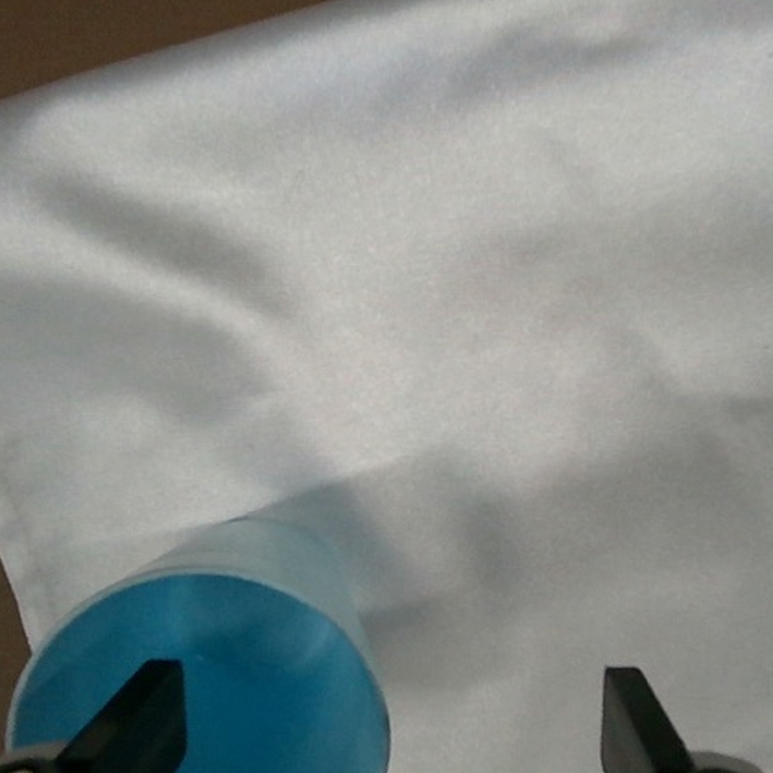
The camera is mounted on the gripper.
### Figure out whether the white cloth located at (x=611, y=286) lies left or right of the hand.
right

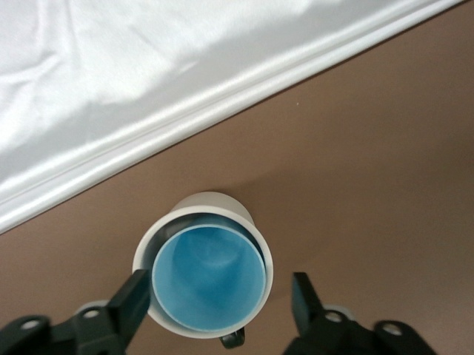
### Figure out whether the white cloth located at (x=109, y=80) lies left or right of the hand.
left

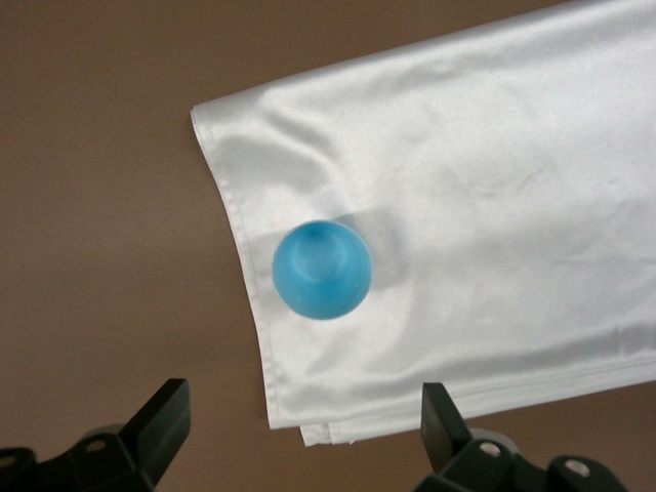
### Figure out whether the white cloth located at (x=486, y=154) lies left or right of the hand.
right

